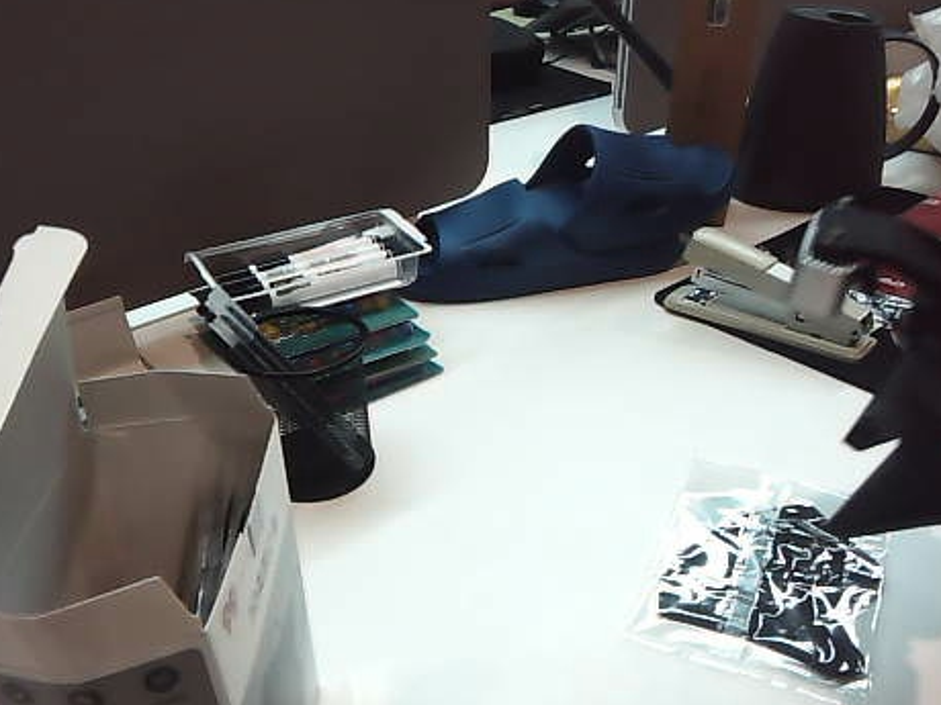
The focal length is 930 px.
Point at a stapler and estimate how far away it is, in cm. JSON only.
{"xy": [743, 291], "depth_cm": 73.3}
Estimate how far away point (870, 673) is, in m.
0.465
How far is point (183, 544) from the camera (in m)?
0.408
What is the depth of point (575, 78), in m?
1.339
